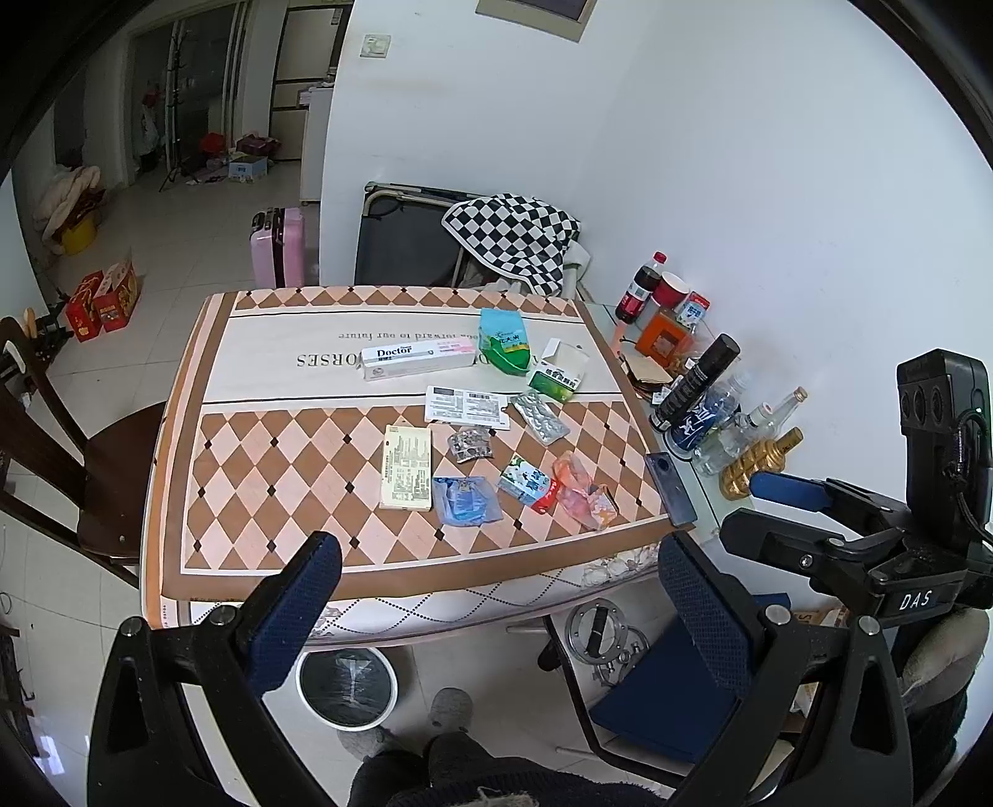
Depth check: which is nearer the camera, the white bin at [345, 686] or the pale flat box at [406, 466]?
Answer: the pale flat box
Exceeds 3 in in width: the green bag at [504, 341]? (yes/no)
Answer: yes
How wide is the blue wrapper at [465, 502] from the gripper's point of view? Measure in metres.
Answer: approximately 0.094 m
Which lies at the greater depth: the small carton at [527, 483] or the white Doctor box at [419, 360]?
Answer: the white Doctor box
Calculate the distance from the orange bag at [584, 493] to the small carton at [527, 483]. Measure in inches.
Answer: approximately 3.5 in
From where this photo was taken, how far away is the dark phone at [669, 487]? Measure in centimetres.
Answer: approximately 68.5 cm
